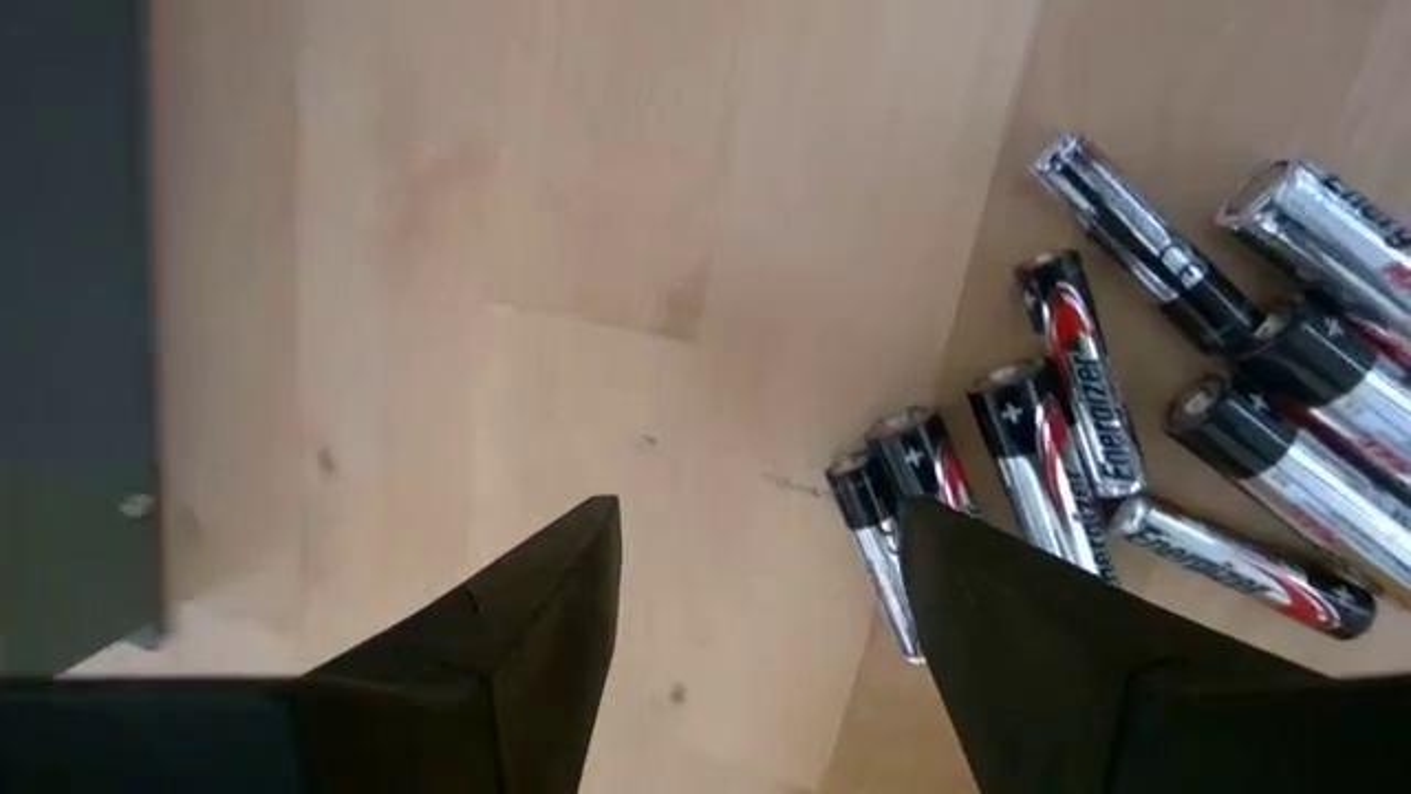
1. Need the thin battery @ column 1207, row 307's length. [mm] No need to be exact. Don't use digits.
Forty-four millimetres
2. Can you tell how far the thin battery @ column 1207, row 307 is from the camera in mm? No need to be exact. Don't use digits.
One hundred eleven millimetres
